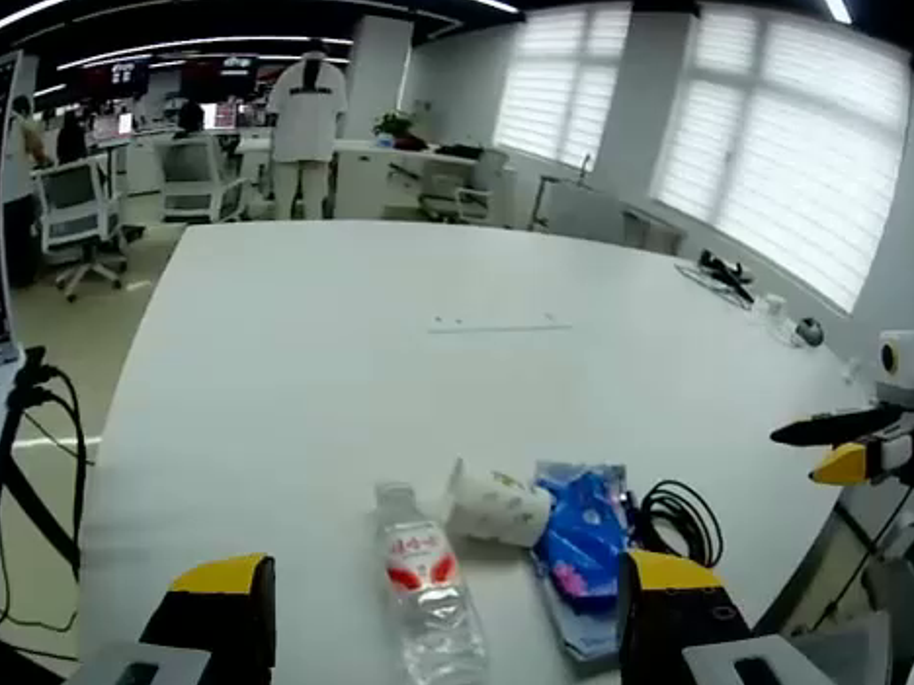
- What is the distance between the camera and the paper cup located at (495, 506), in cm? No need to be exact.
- The camera is 31 cm from the paper cup located at (495, 506).
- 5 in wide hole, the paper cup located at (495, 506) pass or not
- Yes.
